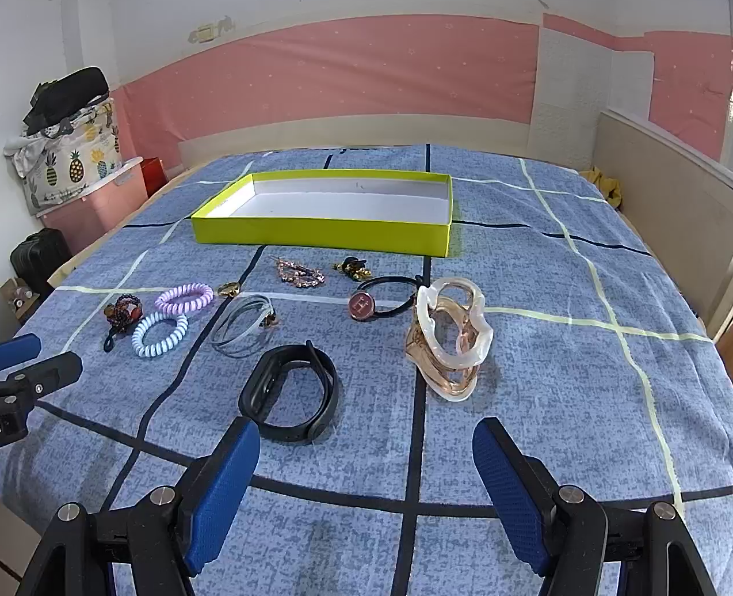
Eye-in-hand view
[request] Looking at this photo, what's the depth of the spot at (636, 365)?
[reply] I'd estimate 20.9 cm.
[request] Looking at this photo, what's the depth of the spot at (269, 73)?
[reply] I'd estimate 133.8 cm.
[request] Looking at this photo, what's the depth of the spot at (473, 523)?
[reply] I'd estimate 13.6 cm.
[request] Looking at this photo, what's the depth of the spot at (333, 139)?
[reply] I'd estimate 150.1 cm.
[request] Looking at this photo, what's the depth of the spot at (511, 80)?
[reply] I'd estimate 116.9 cm.
